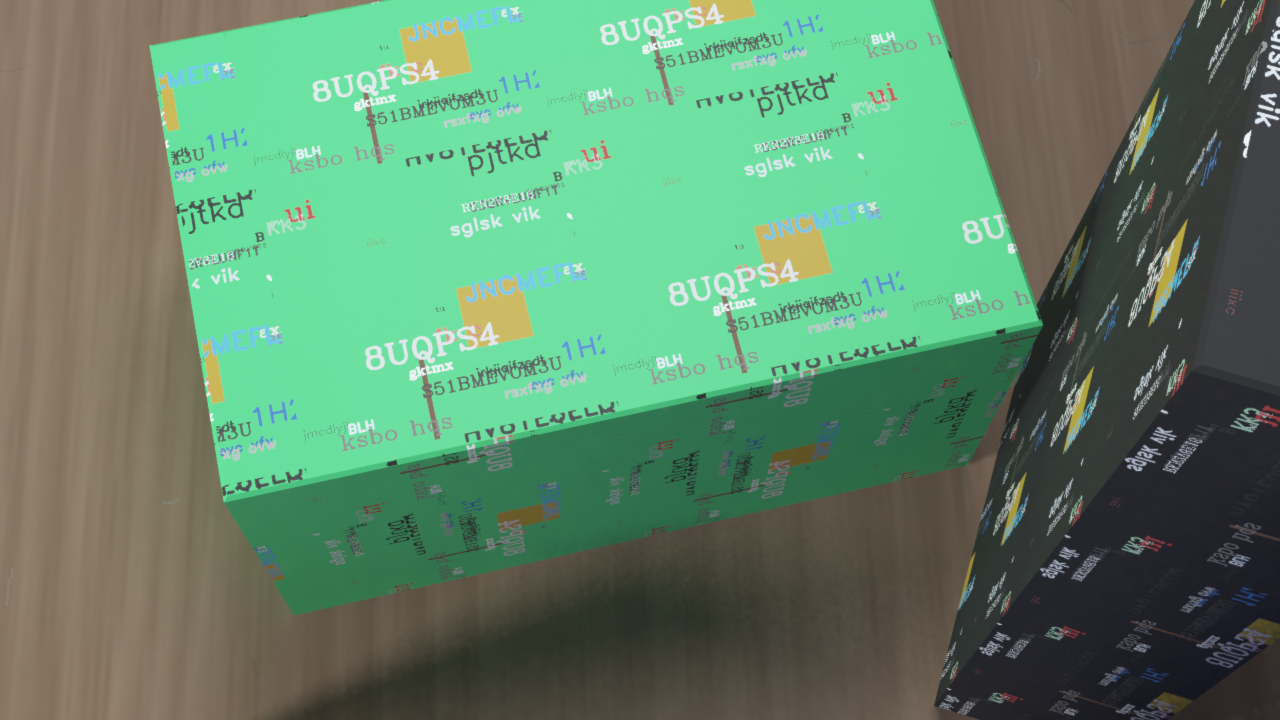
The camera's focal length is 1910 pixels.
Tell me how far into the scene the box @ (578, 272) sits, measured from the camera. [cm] around 35.5 centimeters
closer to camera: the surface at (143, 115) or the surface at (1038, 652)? the surface at (1038, 652)
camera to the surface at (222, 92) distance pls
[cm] around 36.8 centimeters
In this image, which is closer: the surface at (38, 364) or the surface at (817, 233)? the surface at (817, 233)
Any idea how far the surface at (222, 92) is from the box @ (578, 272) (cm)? around 7.8 centimeters
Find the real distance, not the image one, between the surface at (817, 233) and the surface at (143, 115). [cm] around 18.6 centimeters
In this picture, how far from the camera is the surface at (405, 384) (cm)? around 34.6 centimeters
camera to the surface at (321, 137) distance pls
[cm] around 36.5 centimeters
